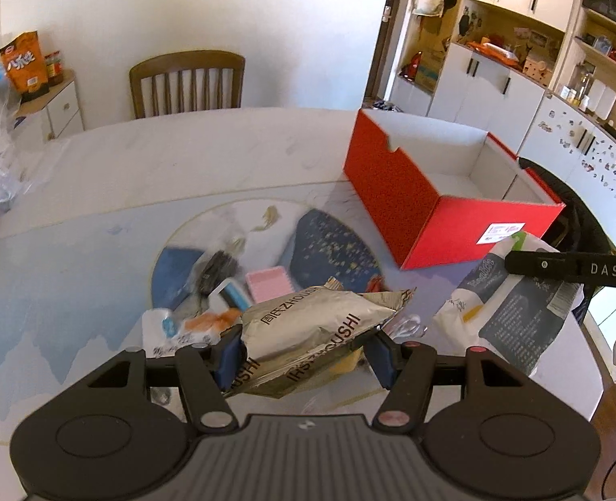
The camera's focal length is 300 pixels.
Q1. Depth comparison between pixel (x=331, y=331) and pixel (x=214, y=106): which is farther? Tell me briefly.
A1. Of pixel (x=331, y=331) and pixel (x=214, y=106), the one sitting further away is pixel (x=214, y=106).

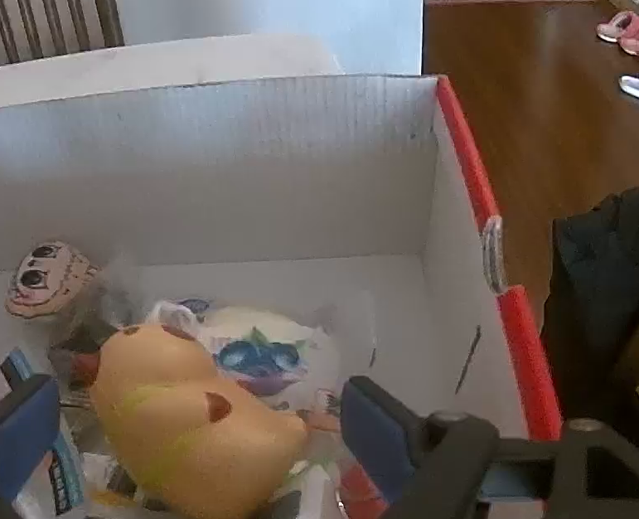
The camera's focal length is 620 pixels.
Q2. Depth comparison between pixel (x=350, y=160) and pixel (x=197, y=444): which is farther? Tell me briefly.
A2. Of pixel (x=350, y=160) and pixel (x=197, y=444), the one sitting further away is pixel (x=350, y=160).

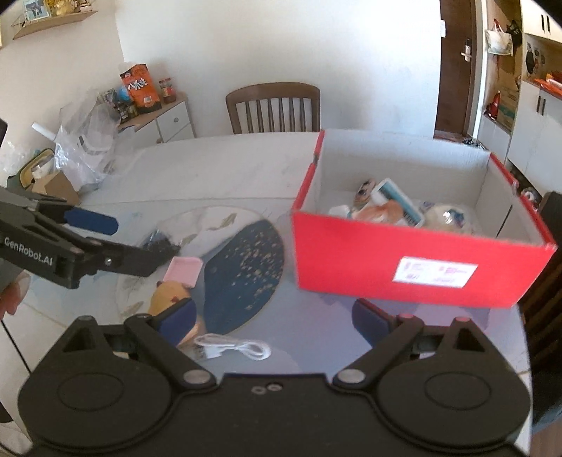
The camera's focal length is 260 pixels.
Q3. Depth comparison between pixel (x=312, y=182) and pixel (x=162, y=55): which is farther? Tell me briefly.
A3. Of pixel (x=312, y=182) and pixel (x=162, y=55), the one sitting further away is pixel (x=162, y=55).

